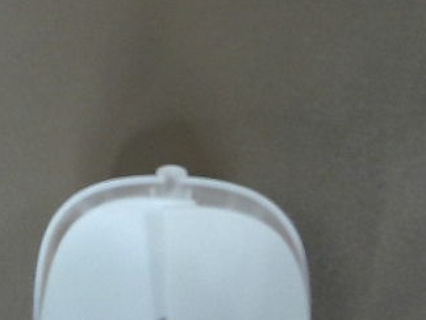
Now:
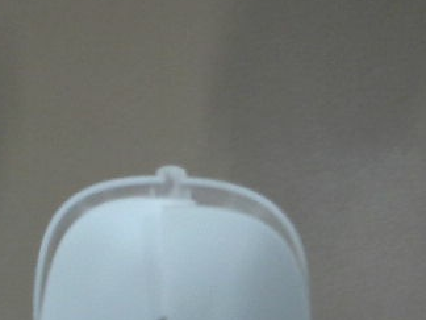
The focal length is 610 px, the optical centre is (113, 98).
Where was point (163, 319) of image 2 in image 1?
moved
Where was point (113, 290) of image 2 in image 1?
moved
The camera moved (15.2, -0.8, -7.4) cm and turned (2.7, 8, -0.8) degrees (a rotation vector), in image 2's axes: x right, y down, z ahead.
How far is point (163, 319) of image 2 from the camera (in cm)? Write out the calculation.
In image 1: it moved, so can't triangulate
Estimated depth ≈ 14.4 cm
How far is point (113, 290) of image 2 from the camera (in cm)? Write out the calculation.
In image 1: it moved, so can't triangulate
Estimated depth ≈ 14.1 cm
